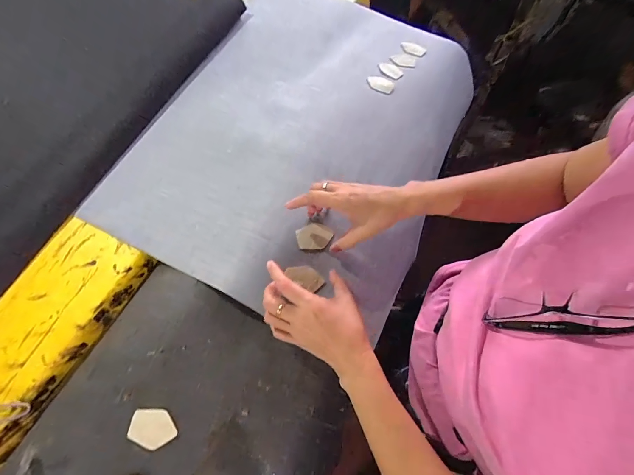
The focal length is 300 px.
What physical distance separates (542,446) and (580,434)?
2.4 centimetres

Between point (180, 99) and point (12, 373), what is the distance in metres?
0.53

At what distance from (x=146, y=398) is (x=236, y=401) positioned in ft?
0.36

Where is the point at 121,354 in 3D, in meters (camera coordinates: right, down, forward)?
(-0.255, 0.153, 0.395)

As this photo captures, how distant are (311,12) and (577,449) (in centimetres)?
90.3

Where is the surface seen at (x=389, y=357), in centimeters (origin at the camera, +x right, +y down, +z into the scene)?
(17.5, 28.9, 72.6)

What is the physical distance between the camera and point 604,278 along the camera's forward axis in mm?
206

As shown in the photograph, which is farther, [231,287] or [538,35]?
[538,35]

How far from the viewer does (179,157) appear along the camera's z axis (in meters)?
0.55

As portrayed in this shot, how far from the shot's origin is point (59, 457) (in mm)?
353

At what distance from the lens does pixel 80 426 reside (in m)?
0.36

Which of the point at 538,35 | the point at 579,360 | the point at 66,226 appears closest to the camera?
the point at 579,360

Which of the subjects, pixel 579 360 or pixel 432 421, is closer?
pixel 579 360

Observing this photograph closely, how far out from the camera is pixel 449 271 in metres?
0.46

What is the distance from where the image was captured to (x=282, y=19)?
2.397 ft

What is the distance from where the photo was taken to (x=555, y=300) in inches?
8.91

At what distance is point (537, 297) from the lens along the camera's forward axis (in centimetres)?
23.9

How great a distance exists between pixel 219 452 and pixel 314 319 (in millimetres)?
192

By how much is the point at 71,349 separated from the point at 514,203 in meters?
0.63

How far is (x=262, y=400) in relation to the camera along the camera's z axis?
0.37 metres

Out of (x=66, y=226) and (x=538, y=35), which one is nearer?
(x=66, y=226)

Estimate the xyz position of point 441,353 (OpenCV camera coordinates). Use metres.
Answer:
(0.140, 0.130, 0.339)

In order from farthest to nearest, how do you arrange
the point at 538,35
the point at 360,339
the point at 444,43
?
the point at 538,35 > the point at 444,43 > the point at 360,339
